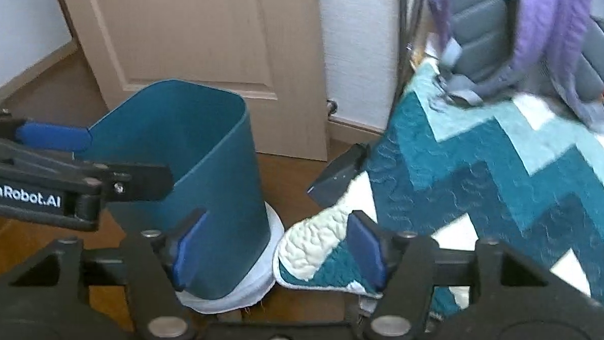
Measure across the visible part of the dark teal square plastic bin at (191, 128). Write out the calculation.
Physical span ≈ 34.6 cm
Opposite edges: (133, 95), (253, 263)
Span in the image = sqrt((253 - 133)^2 + (263 - 95)^2) = 206 px
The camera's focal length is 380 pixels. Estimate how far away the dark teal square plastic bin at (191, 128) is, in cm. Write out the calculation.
Distance from the camera = focal length * physical span / span in the image = 380 * 34.6 / 206 = 63.8 cm
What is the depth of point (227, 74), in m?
0.98
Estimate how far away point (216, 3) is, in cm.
85.3
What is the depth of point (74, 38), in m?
2.10
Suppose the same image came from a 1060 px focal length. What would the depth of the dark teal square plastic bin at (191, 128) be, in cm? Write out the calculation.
Distance from the camera = focal length * physical span / span in the image = 1060 * 34.6 / 206 = 178.0 cm
